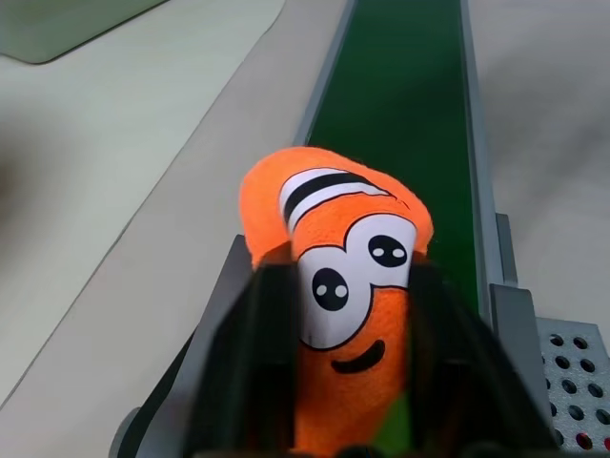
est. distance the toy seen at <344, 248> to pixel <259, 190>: 43mm
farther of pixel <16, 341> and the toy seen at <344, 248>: Pixel <16, 341>
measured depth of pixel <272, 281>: 77mm
